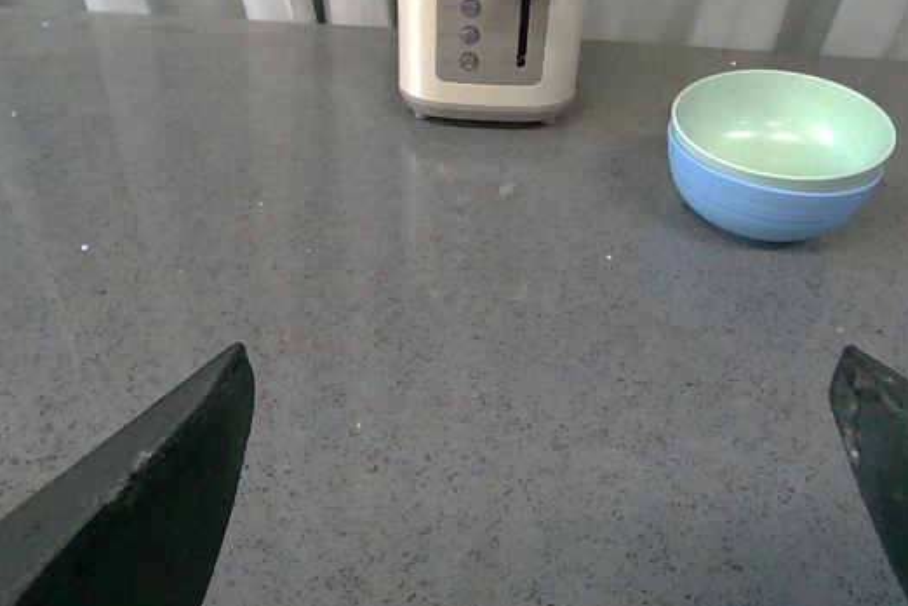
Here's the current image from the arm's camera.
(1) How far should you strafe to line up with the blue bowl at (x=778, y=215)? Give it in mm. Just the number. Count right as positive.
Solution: +174
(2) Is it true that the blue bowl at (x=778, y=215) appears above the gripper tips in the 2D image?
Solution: yes
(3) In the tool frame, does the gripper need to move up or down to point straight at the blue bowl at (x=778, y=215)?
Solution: down
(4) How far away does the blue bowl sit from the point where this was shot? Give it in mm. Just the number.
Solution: 409
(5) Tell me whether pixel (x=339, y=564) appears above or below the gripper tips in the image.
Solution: below
